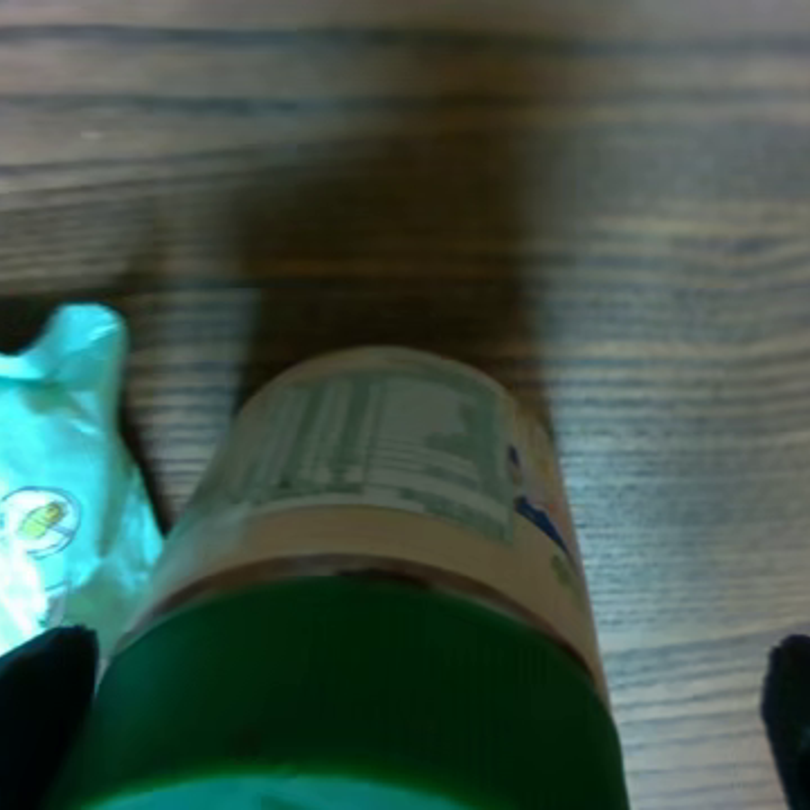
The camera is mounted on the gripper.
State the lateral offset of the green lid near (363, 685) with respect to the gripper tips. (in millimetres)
6 millimeters left.
